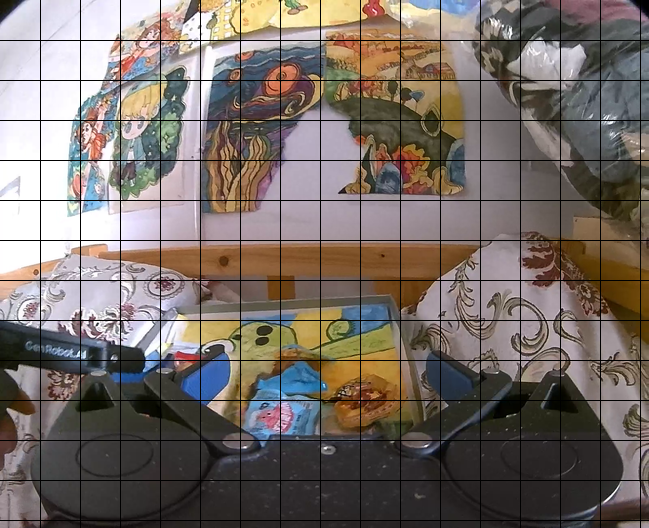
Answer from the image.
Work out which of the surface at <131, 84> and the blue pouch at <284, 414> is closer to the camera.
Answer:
blue pouch at <284, 414>
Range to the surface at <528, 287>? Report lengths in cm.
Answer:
27.0
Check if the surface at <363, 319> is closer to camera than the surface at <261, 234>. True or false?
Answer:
true
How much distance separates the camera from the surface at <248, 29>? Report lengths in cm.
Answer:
47.7
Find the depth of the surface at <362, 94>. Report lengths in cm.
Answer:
48.9
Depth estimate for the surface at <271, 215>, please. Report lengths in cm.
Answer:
57.1
